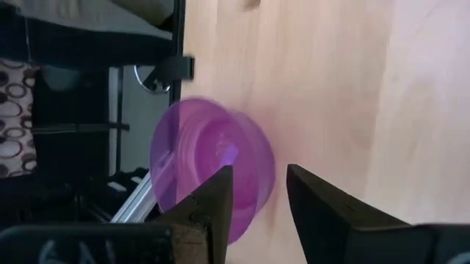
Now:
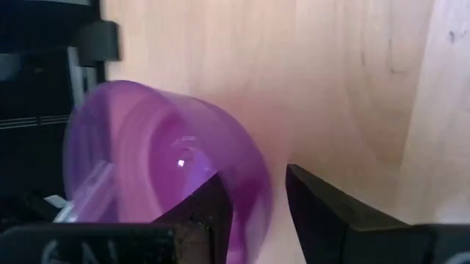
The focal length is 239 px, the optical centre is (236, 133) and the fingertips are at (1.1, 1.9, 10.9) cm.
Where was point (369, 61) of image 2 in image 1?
[351, 89]
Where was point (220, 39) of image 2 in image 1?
[265, 72]
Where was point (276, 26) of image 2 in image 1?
[300, 67]
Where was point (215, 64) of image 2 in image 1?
[259, 89]
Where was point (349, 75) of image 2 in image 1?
[340, 97]
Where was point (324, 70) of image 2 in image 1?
[326, 94]
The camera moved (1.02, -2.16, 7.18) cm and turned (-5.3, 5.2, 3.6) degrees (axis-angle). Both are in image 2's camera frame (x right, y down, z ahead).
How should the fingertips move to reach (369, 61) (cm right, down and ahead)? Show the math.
Same point in image 1: (351, 89)
Lens distortion: small
With the camera's turn undone = (351, 89) rotated by (5.3, -5.2, -3.6) degrees = (324, 61)
Shift in x = 324 - 369 = -45 px
Pixels from centre = 324 - 236 = 88 px
Depth = (focal length * move right - pixels from centre * move ahead) / shift = (239 * 1.02 - 88 * 7.18) / (-45) = (243.78 - 631.84) / (-45) = -388.06 / (-45) = 8.6 cm
Right of the camera = (x - centre x) * depth / focal length = (369 - 236) * 8.6 / 239 = 4.8 cm
Down from the camera = (y - centre y) * depth / focal length = (61 - 133) * 8.6 / 239 = -2.6 cm
Offset = (right, down, depth) - fingertips = (4.8, -2.6, 8.6) - (1.1, 1.9, 10.9) = (3.7, -4.5, -2.3) cm
Would the fingertips close on that exact spot? no
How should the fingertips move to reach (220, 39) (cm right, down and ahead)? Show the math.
Same point in image 1: (265, 72)
Lens distortion: small
With the camera's turn undone = (265, 72) rotated by (5.3, -5.2, -3.6) degrees = (239, 47)
Shift in x = 239 - 220 = 19 px
Pixels from centre = 239 - 236 = 3 px
Depth = (focal length * move right - pixels from centre * move ahead) / shift = (239 * 1.02 - 3 * 7.18) / 19 = (243.78 - 21.54) / 19 = 222.24 / 19 = 11.7 cm
Right of the camera = (x - centre x) * depth / focal length = (220 - 236) * 11.7 / 239 = -0.8 cm
Down from the camera = (y - centre y) * depth / focal length = (39 - 133) * 11.7 / 239 = -4.6 cm
Offset = (right, down, depth) - fingertips = (-0.8, -4.6, 11.7) - (1.1, 1.9, 10.9) = (-1.9, -6.5, 0.8) cm
Would the fingertips close on that exact spot? no
